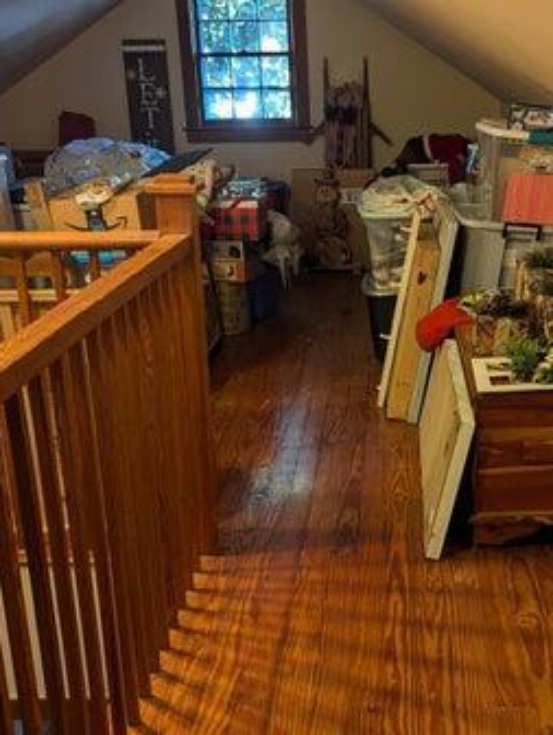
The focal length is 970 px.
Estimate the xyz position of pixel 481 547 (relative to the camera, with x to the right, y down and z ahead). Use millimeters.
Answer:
(571, 501, 2621)

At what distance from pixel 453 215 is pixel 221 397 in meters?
1.24

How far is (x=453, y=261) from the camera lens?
12.5ft

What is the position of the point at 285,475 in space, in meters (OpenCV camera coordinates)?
(0.03, 0.37, 3.25)

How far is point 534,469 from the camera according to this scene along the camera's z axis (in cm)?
254

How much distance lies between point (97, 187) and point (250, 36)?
2.82m

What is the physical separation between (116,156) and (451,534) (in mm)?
3373

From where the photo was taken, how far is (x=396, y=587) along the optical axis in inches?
96.9

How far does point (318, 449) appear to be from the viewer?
3490 mm

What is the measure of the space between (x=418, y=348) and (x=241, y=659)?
1.76 metres

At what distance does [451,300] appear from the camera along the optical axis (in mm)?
3553

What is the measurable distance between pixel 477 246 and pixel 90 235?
174 centimetres

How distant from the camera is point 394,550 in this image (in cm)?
266

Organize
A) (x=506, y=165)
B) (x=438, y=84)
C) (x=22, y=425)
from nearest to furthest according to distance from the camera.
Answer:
(x=22, y=425)
(x=506, y=165)
(x=438, y=84)

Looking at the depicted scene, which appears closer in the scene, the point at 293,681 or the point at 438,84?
the point at 293,681

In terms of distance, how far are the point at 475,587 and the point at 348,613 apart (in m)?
0.35

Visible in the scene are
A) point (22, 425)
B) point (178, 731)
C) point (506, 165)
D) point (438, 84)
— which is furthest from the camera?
point (438, 84)

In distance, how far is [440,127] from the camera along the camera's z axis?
6.80 m

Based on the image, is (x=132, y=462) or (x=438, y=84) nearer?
(x=132, y=462)

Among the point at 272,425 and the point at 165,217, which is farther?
the point at 272,425

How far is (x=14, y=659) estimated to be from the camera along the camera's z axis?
4.64ft

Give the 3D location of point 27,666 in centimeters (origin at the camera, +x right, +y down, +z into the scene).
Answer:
(-36, 44, 142)

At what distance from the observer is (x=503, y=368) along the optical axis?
106 inches
